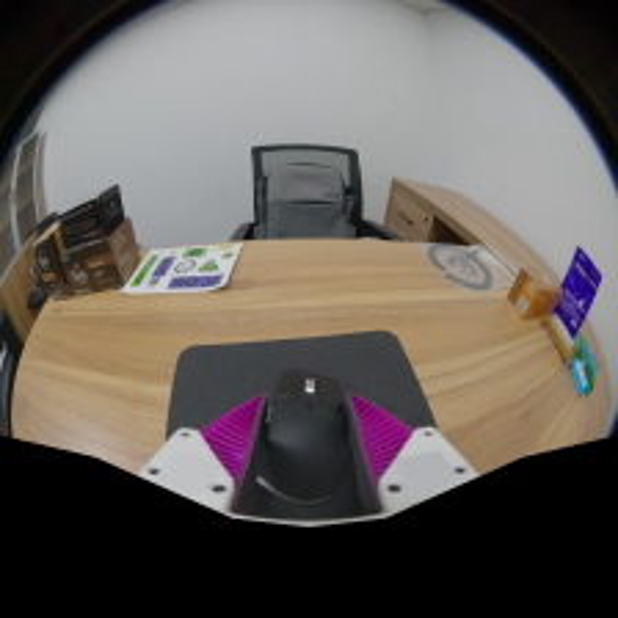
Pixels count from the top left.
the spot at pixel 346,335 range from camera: 28 cm
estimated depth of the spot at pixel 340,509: 14 cm
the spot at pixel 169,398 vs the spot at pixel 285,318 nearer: The spot at pixel 169,398
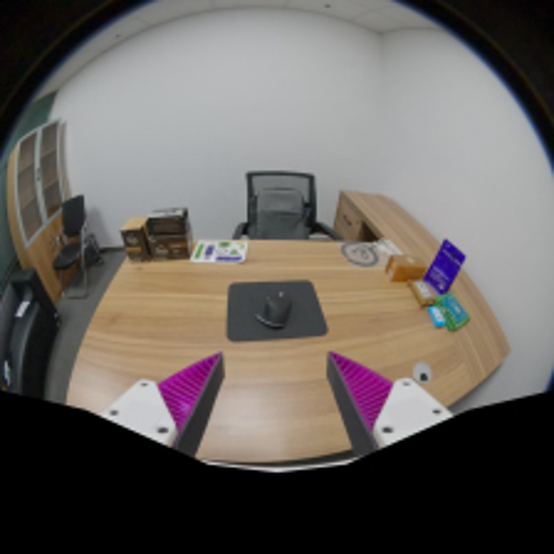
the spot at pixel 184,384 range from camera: 10 cm
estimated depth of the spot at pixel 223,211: 187 cm
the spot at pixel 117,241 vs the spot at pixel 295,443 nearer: The spot at pixel 295,443
